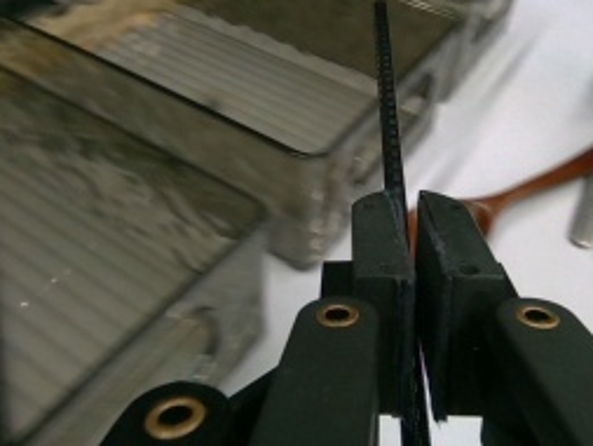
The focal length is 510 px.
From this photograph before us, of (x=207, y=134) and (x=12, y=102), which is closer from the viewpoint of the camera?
(x=207, y=134)

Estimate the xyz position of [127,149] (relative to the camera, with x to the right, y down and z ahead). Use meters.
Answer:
(-0.067, -0.030, 0.215)

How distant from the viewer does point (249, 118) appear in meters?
0.334

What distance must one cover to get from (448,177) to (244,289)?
0.545 feet

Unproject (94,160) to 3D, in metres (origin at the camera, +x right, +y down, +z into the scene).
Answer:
(-0.089, -0.028, 0.239)

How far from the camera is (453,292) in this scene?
74 mm

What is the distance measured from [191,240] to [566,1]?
17.67 inches

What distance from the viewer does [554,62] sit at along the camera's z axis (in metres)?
0.389

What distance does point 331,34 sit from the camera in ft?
1.138

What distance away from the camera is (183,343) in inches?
6.84

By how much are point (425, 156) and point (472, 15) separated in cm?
9.2

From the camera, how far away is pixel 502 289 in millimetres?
73

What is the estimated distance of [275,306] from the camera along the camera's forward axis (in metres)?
0.246

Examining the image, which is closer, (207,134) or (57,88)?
(207,134)

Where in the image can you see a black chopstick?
(385, 97)

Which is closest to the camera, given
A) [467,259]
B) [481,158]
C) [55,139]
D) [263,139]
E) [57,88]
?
[467,259]

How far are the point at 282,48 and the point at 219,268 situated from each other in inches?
10.14

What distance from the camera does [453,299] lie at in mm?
74
